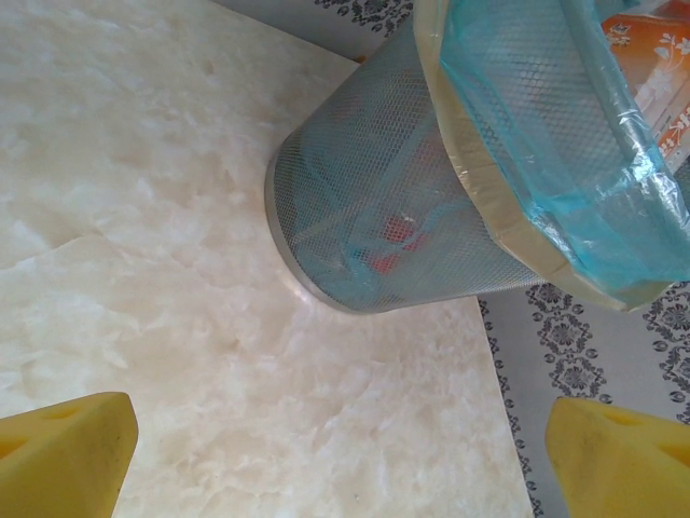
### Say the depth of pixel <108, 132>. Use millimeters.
about 319 mm

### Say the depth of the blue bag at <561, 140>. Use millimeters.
about 188 mm

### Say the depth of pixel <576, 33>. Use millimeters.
about 176 mm

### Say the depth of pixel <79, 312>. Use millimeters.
about 274 mm

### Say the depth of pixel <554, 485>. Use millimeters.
about 599 mm

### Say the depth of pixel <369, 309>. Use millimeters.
about 393 mm

